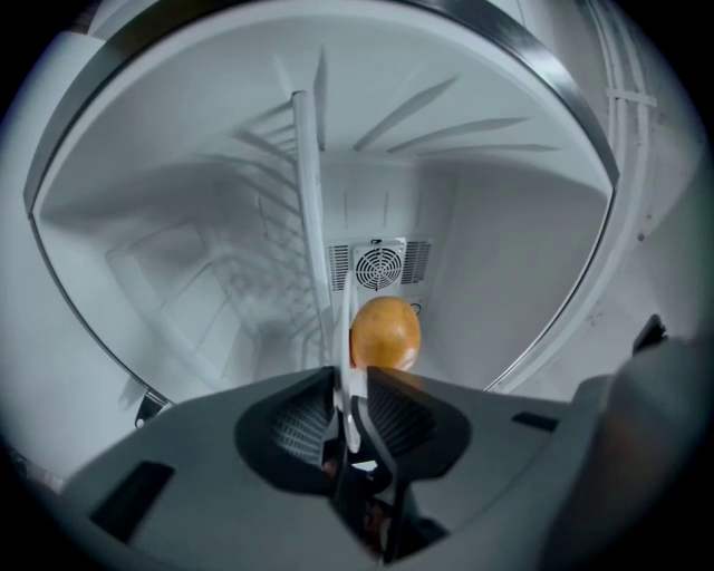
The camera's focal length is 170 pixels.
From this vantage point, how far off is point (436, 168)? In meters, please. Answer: 0.205 m.
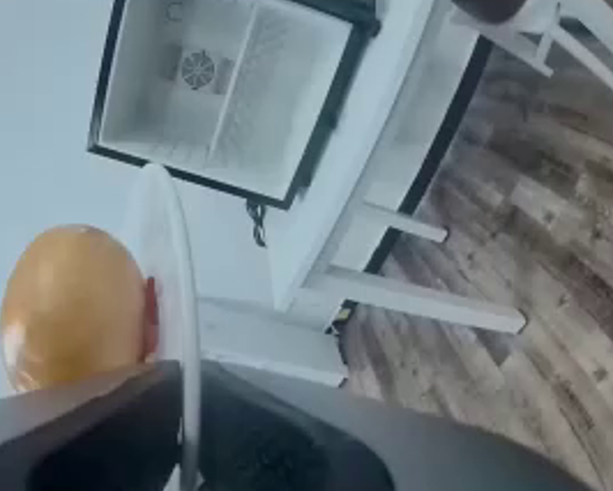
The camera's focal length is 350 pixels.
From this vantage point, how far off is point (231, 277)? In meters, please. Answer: 1.626 m.
